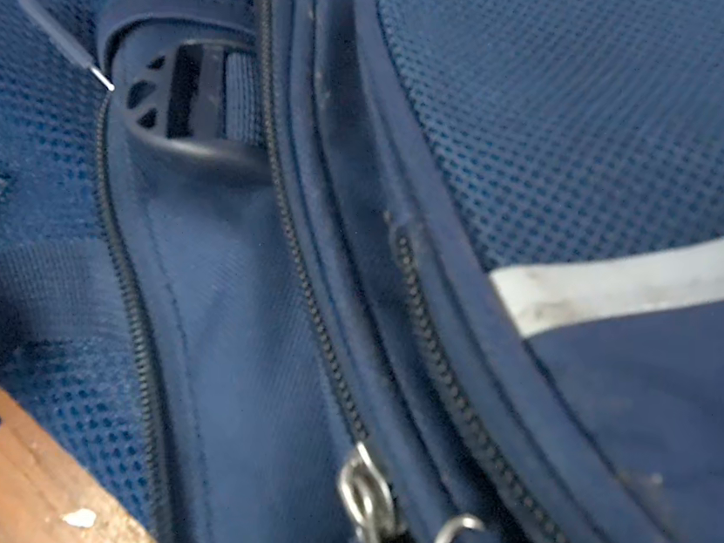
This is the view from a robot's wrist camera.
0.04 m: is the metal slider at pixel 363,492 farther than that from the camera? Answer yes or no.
yes

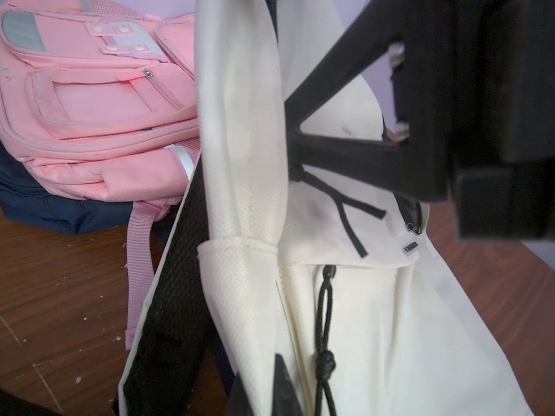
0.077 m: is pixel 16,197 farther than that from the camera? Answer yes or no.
yes

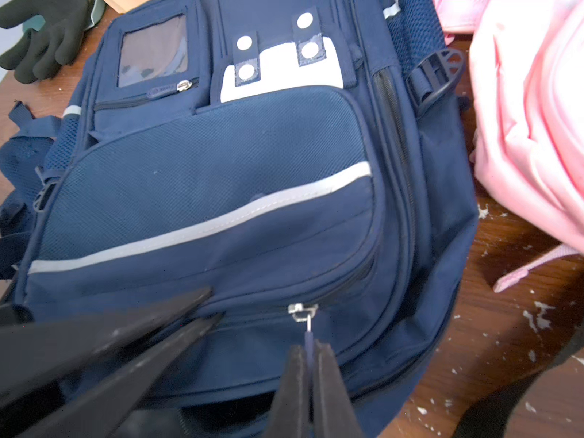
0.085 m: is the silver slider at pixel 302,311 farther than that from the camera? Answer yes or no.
yes

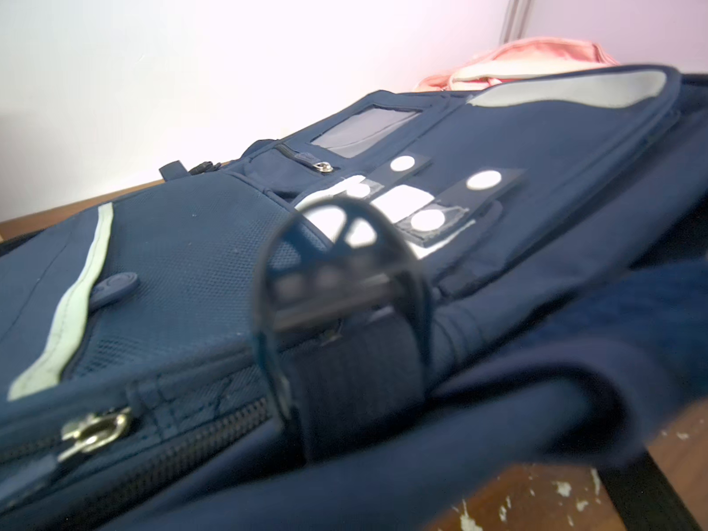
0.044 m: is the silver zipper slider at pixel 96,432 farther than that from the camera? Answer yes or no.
yes

